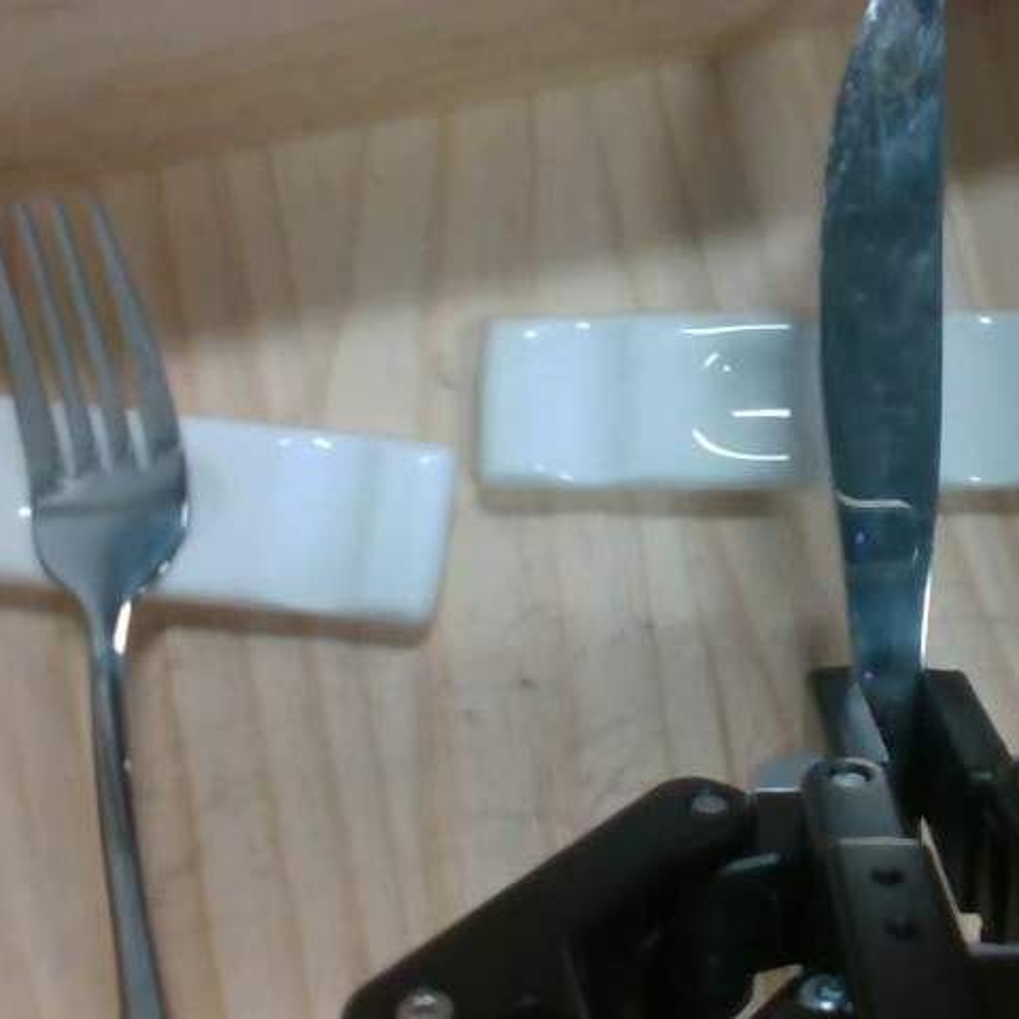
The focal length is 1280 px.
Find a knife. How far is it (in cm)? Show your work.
Pixel: (884, 361)
Edge pixels: (825, 401), (941, 403)
Size in the image = √((941 - 825)² + (403 - 401)²) = 116 px
Real size ≈ 1.6 cm
Distance = focal length × real size / size in the image = 1280 × 1.6 / 116 = 17.7 cm
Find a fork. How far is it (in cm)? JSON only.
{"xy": [92, 489], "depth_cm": 23.4}
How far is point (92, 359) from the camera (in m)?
0.24
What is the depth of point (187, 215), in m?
0.26
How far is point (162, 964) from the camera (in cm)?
23.5
